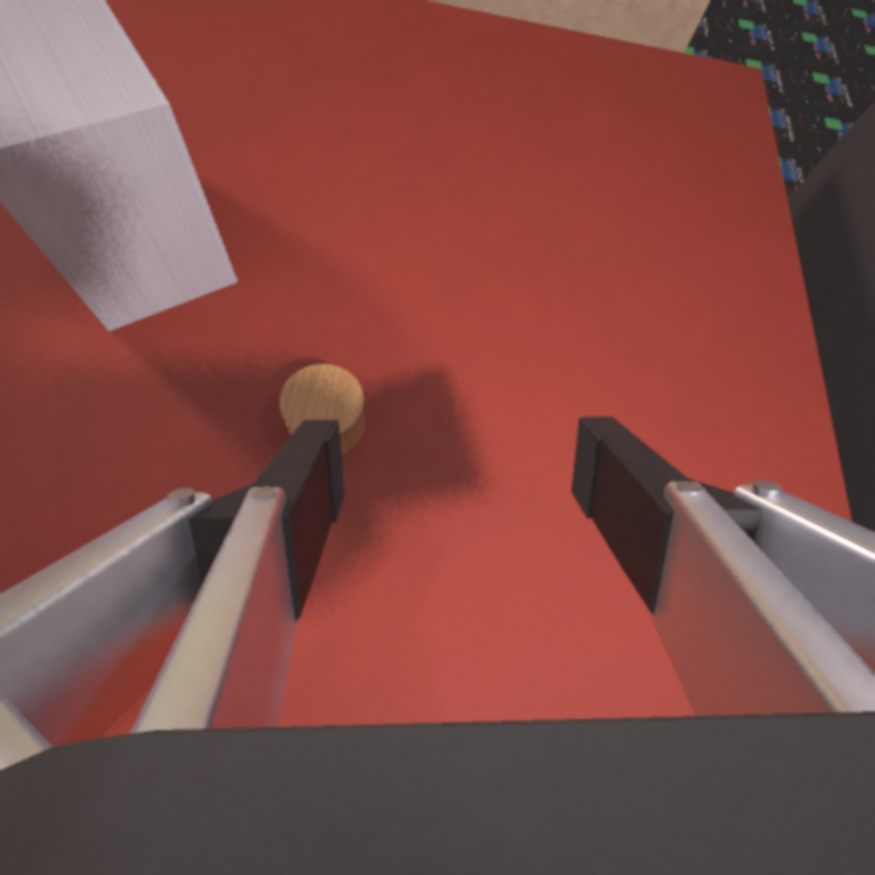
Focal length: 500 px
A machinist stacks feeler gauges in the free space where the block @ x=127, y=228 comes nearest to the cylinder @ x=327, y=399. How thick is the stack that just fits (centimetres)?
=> 8 centimeters
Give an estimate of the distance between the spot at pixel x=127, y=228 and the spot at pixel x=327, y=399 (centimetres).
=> 11 centimeters
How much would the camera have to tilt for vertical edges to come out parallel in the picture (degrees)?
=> 66°
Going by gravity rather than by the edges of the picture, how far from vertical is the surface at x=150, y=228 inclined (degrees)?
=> 0°
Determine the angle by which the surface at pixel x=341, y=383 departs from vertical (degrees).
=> 90°
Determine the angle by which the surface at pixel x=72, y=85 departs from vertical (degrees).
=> 90°
